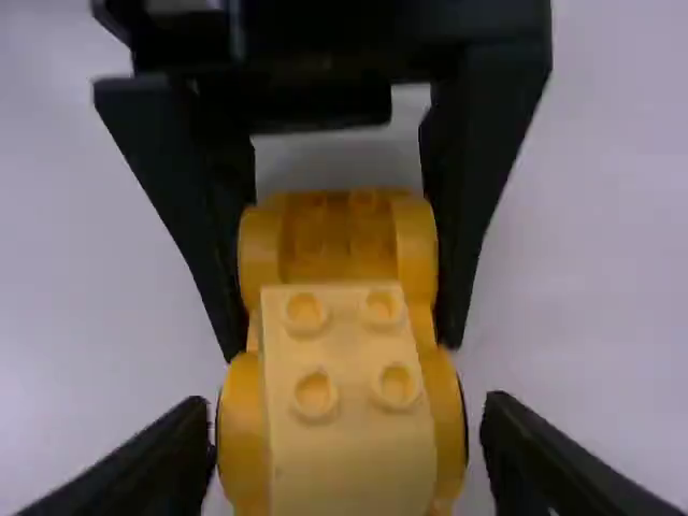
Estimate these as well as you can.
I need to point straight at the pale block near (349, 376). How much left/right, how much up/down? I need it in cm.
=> 0.0 centimeters right, 1.5 centimeters up
